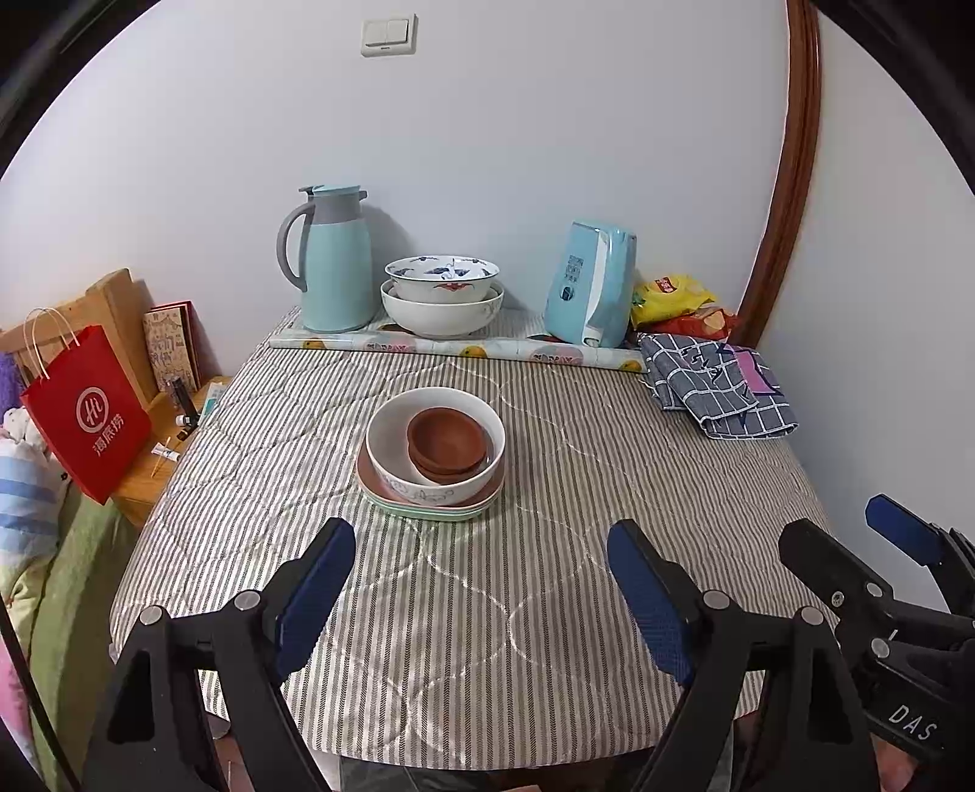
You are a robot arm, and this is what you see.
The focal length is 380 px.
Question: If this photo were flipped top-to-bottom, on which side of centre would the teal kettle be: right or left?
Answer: Left

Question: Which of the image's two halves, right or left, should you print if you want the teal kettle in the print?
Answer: Left

